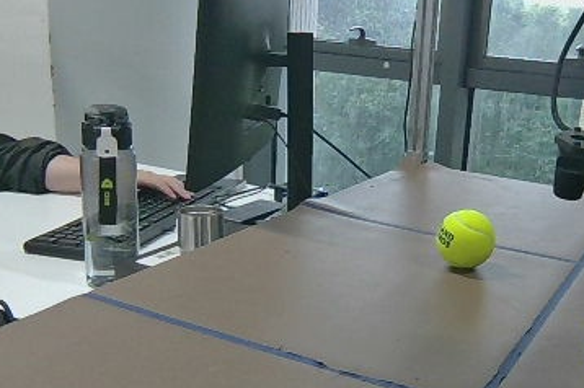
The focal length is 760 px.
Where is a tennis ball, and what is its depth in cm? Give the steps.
Position in the image: (465, 242)
Endpoints: (445, 259), (486, 217)
Size in pixels = sqrt((486 - 445)**2 + (259 - 217)**2) = 59 px
Real size ~ 6.7 cm
Distance from the camera = focal length * real size / size in pixels = 760 * 6.7 / 59 = 86.3 cm
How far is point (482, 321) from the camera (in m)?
0.736
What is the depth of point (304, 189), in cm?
126.4
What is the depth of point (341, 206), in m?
1.108
